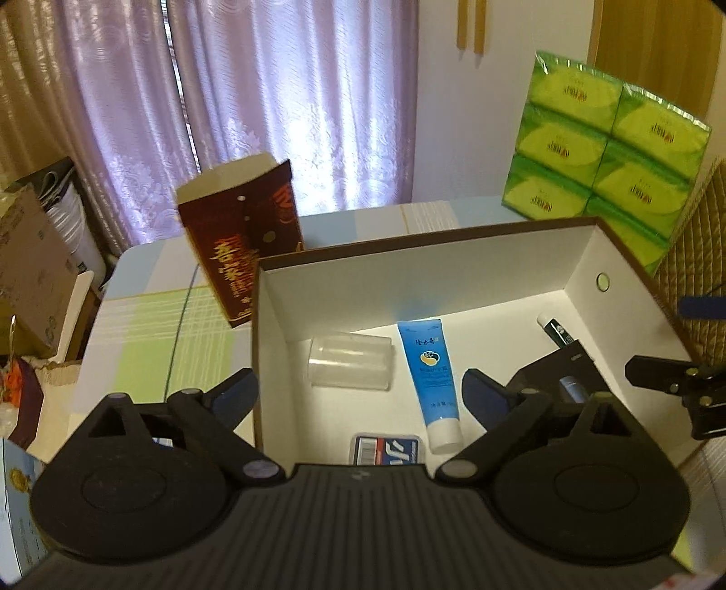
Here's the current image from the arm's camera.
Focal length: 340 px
camera to the point at (448,186) distance pls
In mm, please. Answer: 1017 mm
If you measured from the camera, would the point at (265,109) or the point at (544,228) be closer? Answer: The point at (544,228)
please estimate depth for the point at (317,209)
In mm, please. Answer: 1424 mm
Which is at less depth: the point at (556,44) or the point at (421,44)? Answer: The point at (556,44)
Between the point at (317,209) and the point at (421,44), how far is it? In mm, please. Answer: 808 mm
Is the point at (193,322) less than 900 mm from the camera? Reply YES or NO. Answer: YES
